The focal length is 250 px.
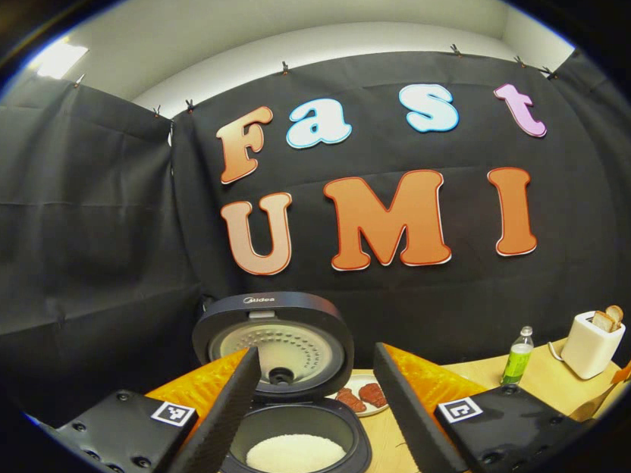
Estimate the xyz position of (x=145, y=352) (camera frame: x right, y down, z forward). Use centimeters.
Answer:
(-61.2, 46.4, 61.4)

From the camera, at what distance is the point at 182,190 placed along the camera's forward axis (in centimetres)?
97.9

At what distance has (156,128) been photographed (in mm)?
910

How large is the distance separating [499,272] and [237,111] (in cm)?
118.8

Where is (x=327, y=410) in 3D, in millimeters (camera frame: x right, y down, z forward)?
(23, 333, 310)

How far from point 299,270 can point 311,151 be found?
448 millimetres

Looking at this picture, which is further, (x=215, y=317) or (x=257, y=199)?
(x=257, y=199)

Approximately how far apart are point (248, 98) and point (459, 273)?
3.596 feet

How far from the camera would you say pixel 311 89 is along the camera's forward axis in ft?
2.536

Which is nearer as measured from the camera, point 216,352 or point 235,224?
point 216,352

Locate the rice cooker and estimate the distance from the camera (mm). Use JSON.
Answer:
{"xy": [287, 396], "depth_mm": 327}

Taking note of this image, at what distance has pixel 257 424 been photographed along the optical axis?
27.9cm

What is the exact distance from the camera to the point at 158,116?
36.02 inches

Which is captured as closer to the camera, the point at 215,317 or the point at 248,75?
the point at 215,317

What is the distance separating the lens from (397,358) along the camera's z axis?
11.7 cm

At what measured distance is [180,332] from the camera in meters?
0.811

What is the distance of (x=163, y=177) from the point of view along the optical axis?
93.8 centimetres

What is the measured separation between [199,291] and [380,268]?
0.803m
